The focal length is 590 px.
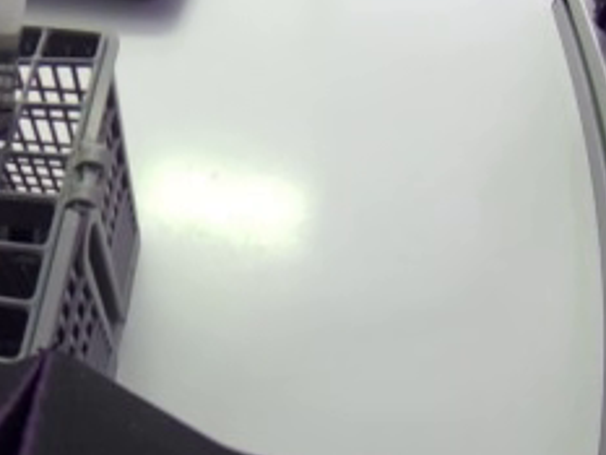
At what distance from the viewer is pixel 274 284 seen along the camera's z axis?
26.6 cm

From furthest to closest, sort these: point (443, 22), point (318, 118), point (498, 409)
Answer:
point (443, 22)
point (318, 118)
point (498, 409)

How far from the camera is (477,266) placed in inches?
11.33

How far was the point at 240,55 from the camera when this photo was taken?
1.108 feet

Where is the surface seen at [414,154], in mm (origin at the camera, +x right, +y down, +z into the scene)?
(62, -38, 317)

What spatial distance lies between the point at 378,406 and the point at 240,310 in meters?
0.07

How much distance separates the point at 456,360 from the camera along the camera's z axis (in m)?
0.26

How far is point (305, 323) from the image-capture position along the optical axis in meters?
0.26

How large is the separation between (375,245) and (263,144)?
0.08m

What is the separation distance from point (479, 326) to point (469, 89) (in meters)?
0.15

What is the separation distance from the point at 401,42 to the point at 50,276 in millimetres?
298

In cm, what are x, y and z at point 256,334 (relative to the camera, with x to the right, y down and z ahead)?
(-1.9, 4.6, 25.2)

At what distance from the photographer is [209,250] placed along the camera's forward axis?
0.27 metres

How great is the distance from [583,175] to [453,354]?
151mm

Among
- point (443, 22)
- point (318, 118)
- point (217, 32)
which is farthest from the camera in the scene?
point (443, 22)

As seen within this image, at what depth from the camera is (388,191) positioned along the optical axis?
0.990ft

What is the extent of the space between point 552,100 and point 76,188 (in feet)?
1.07

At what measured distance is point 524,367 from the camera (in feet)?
0.87

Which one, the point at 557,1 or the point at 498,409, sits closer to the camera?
the point at 498,409

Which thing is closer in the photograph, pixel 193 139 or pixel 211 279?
pixel 211 279

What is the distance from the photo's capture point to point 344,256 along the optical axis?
0.28 metres

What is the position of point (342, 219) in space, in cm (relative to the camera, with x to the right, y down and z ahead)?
(1.9, -0.4, 28.9)
